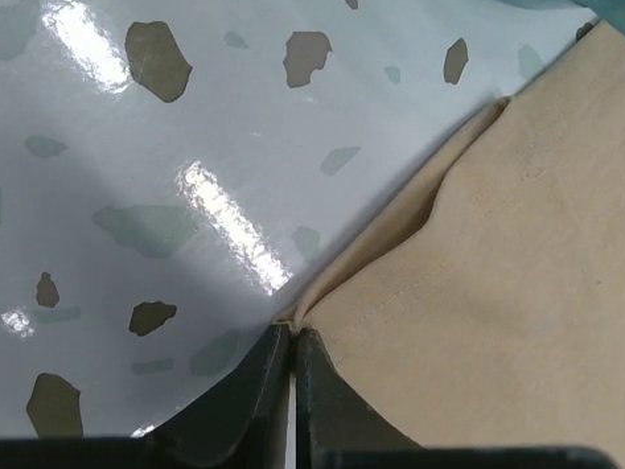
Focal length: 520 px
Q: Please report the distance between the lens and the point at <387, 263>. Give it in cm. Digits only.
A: 16.0
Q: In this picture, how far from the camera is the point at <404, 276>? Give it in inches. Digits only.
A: 6.4
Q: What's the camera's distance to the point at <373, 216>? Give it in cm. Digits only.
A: 15.8
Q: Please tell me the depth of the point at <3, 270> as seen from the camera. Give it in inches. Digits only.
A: 4.8
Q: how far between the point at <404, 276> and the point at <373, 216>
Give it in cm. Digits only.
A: 2.3
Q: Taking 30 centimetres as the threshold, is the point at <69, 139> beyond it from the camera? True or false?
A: False
